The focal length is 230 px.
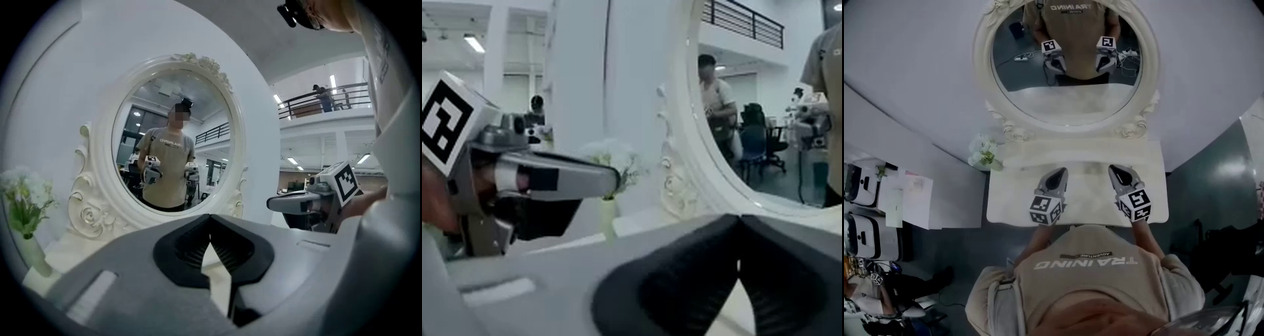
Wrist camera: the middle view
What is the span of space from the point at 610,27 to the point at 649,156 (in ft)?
2.589

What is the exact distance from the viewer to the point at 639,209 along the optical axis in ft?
2.344

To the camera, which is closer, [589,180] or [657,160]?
[589,180]

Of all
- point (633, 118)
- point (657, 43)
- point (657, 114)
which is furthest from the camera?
point (633, 118)

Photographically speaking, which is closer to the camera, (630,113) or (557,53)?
(630,113)

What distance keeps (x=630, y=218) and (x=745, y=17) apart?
55.3cm

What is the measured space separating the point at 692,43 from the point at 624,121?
537 mm

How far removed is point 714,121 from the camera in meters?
0.459

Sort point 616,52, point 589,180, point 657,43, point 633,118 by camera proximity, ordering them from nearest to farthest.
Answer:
point 589,180 < point 657,43 < point 633,118 < point 616,52

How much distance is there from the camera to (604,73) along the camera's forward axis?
1.166 m

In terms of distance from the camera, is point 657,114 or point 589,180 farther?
point 657,114

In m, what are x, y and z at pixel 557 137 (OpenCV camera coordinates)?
(-0.351, -0.134, 1.158)

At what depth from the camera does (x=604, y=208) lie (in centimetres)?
68.5

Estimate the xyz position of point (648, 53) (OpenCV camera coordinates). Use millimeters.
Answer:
(32, -360, 695)

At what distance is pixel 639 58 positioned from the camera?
76.5cm

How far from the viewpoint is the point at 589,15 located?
1067mm

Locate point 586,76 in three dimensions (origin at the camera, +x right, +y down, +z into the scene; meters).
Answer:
(-0.245, -0.431, 1.141)

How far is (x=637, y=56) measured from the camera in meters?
0.775

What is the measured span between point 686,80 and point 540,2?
3354 mm

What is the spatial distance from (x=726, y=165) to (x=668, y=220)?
229 mm

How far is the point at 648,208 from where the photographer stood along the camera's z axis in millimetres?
684

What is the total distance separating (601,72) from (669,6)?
75.8cm

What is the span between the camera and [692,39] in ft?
1.493
